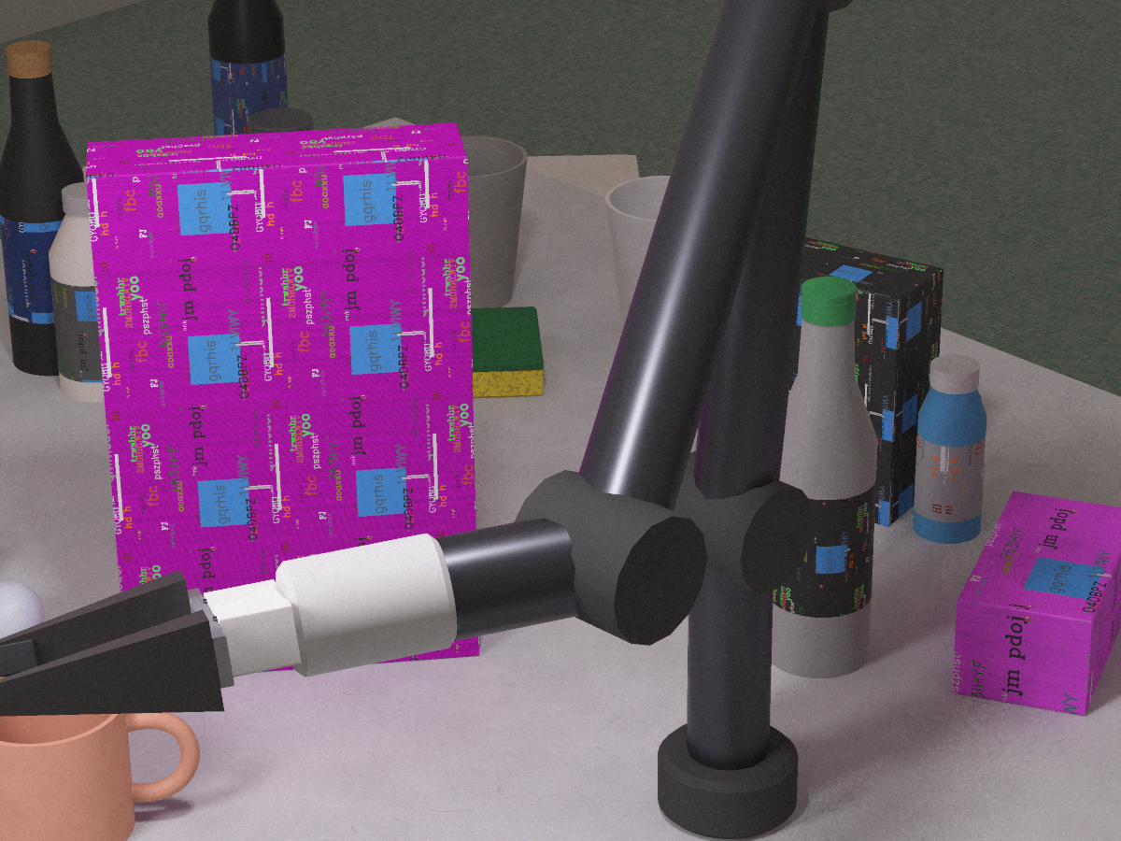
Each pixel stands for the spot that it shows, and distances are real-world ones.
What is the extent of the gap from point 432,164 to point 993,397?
0.589m

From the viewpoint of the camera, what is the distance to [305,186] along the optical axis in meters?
1.613

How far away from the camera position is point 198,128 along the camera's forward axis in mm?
5039

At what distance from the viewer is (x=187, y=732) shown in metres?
1.572

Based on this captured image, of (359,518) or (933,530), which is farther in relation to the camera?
(933,530)

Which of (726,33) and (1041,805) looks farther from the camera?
(1041,805)

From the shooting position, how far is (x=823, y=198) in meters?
4.725

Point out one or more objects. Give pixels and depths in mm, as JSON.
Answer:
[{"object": "box", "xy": [283, 347], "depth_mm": 1651}]

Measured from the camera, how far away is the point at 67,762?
153.2 cm

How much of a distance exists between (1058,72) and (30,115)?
136.42 inches

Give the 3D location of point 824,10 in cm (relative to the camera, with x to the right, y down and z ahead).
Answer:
(12.4, -19.2, 141.4)

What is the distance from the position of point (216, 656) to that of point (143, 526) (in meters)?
0.523

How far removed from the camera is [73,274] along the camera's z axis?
202.9 cm

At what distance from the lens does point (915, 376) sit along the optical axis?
73.74 inches

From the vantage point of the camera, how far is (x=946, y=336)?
215.5 centimetres

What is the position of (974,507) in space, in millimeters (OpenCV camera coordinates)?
(257, 54, 1867)

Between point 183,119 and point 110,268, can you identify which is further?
point 183,119

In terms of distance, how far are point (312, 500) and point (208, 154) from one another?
0.680 ft
